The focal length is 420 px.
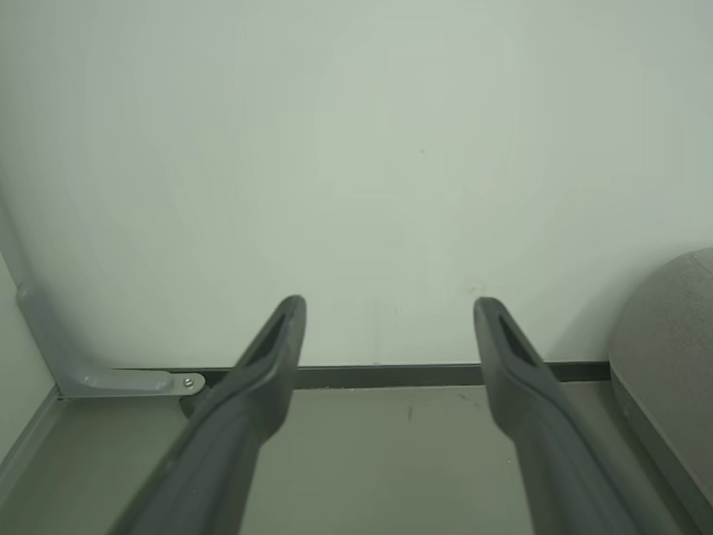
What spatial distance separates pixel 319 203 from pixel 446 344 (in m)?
0.329

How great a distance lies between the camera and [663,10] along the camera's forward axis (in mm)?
457

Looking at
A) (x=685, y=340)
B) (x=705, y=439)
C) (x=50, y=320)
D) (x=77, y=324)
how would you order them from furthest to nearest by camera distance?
(x=77, y=324)
(x=50, y=320)
(x=685, y=340)
(x=705, y=439)

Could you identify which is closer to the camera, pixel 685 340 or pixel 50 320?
pixel 685 340

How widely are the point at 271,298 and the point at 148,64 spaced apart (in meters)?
0.333

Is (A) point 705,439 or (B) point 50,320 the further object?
(B) point 50,320

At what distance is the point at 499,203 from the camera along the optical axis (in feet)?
1.907

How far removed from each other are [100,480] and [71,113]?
48.0cm

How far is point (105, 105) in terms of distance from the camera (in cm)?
51.6

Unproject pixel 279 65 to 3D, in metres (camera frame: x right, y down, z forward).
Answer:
(-0.083, -0.227, 0.497)

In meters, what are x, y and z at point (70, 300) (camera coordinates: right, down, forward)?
(-0.418, 0.050, 0.650)

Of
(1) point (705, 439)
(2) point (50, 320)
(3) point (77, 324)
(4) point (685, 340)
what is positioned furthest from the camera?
(3) point (77, 324)

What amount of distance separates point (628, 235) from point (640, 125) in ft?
0.545

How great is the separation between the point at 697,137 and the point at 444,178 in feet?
1.139

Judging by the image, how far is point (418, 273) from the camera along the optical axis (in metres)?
0.639

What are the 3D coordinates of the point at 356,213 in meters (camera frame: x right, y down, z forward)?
(0.005, -0.074, 0.589)

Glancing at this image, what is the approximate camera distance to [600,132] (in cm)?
53.0

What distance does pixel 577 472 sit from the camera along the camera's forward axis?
0.061 m

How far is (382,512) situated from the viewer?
557 mm

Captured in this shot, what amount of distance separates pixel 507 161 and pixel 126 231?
20.41 inches

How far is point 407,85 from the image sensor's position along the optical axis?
0.506m

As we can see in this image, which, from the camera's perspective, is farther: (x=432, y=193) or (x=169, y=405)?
(x=169, y=405)

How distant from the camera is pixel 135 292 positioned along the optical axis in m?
0.645
